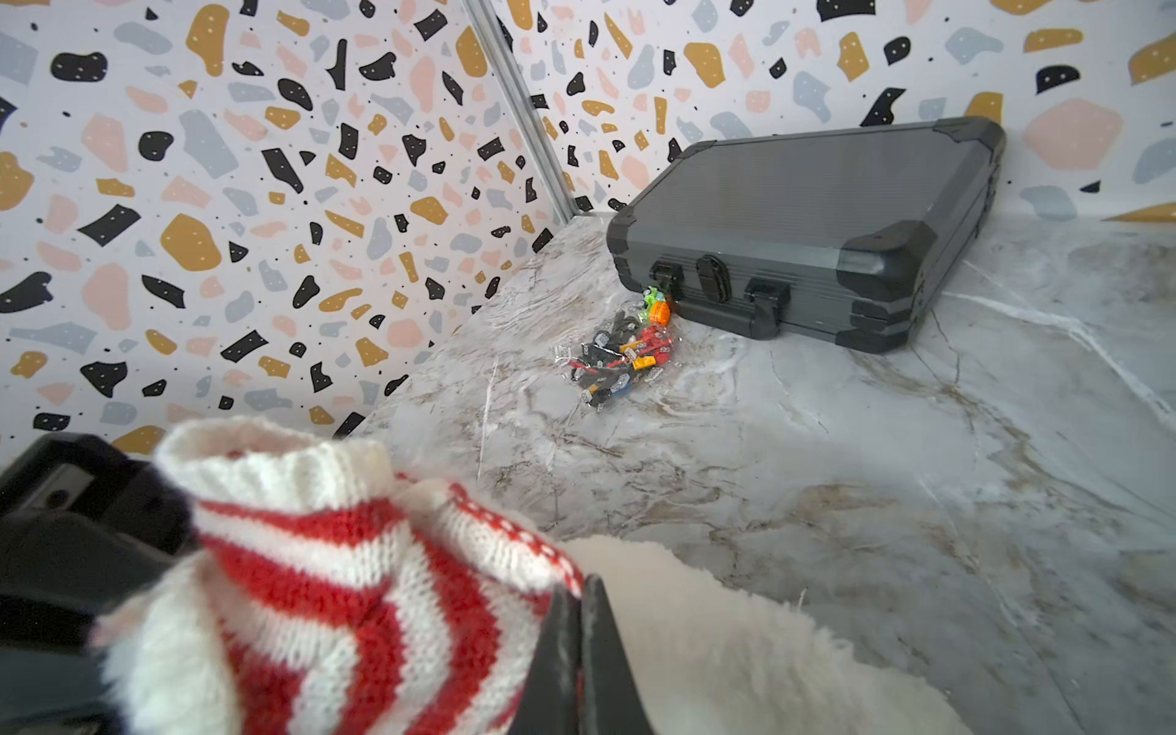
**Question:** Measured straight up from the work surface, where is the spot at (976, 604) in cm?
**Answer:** about 0.0 cm

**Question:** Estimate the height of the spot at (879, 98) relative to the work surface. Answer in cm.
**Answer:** about 10.7 cm

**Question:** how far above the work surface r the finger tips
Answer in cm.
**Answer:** about 23.0 cm

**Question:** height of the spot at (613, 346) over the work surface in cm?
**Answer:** about 3.1 cm

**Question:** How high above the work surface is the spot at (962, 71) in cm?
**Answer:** about 11.9 cm

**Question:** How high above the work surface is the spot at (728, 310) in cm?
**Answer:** about 2.7 cm

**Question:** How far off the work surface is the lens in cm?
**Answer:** about 32.1 cm

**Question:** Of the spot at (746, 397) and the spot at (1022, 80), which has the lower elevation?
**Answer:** the spot at (746, 397)

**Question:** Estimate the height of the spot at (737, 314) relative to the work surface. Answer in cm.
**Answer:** about 2.7 cm

